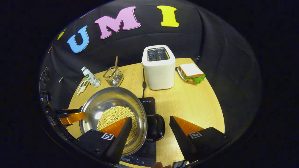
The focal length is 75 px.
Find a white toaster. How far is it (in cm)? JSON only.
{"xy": [158, 67], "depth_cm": 23.7}
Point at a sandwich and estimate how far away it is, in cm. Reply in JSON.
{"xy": [192, 73], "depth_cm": 30.2}
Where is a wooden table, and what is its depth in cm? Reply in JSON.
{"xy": [198, 102], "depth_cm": 26.3}
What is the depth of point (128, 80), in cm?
45.5
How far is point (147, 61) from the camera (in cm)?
25.0
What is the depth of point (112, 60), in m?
0.637
